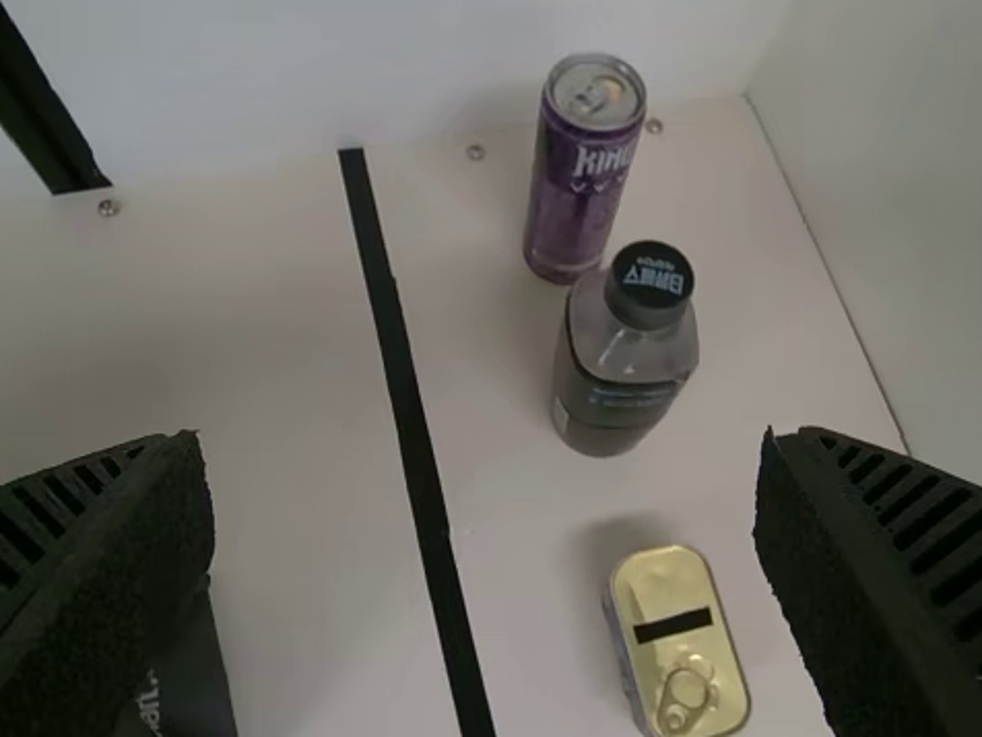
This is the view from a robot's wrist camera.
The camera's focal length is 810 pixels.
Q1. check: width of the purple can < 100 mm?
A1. yes

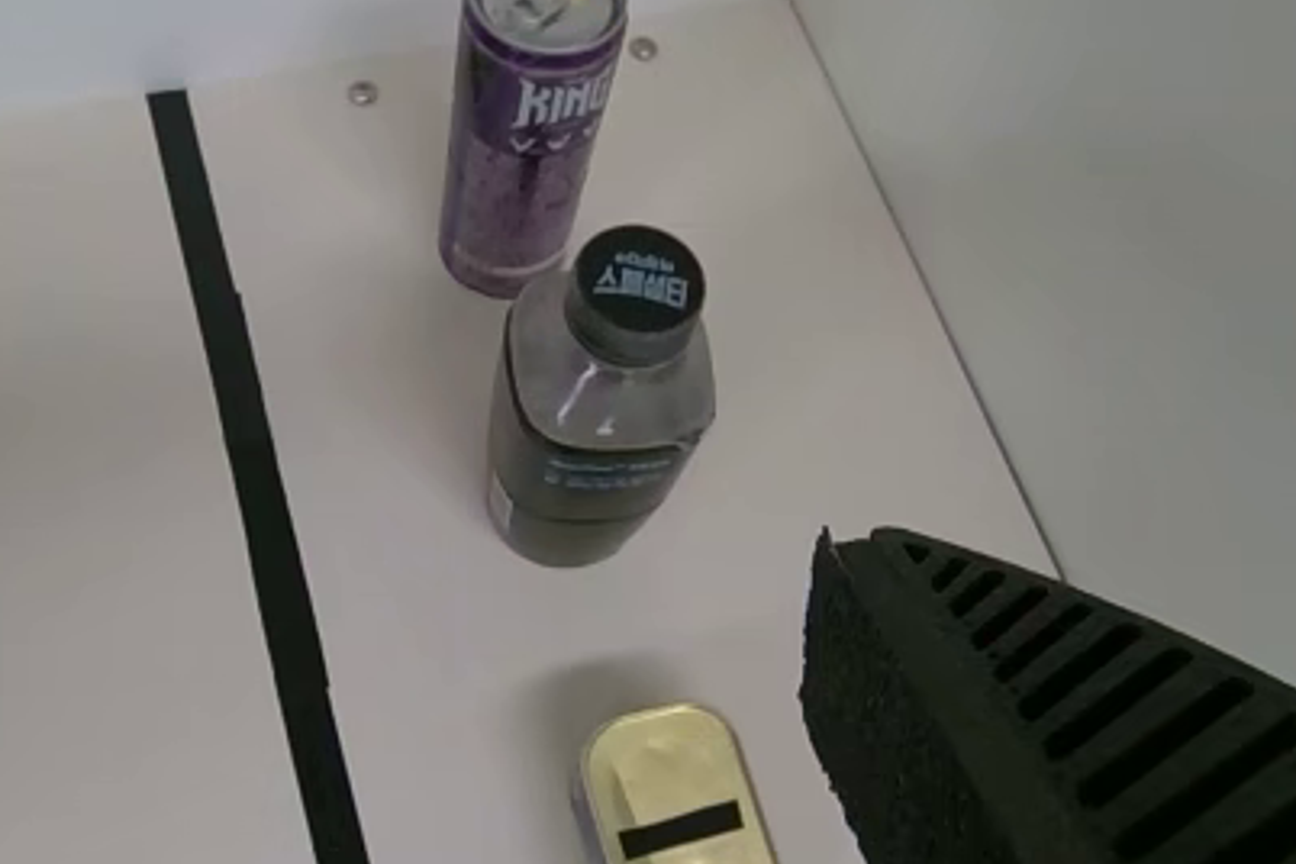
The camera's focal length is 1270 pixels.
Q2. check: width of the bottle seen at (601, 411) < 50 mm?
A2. no

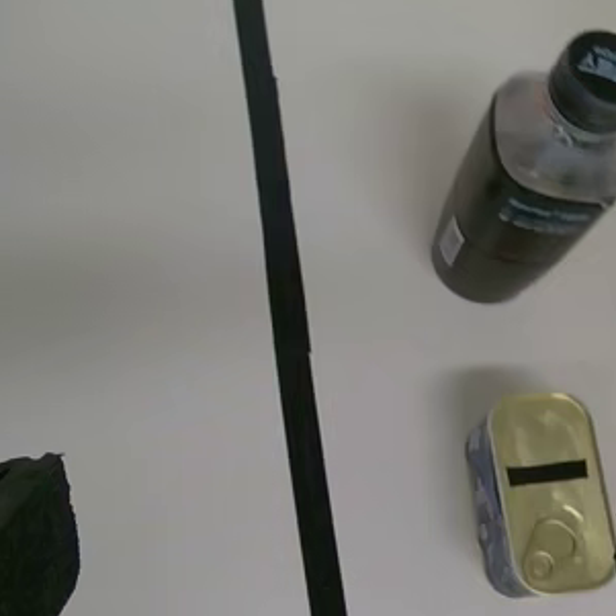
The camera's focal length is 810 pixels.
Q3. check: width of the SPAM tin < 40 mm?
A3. no

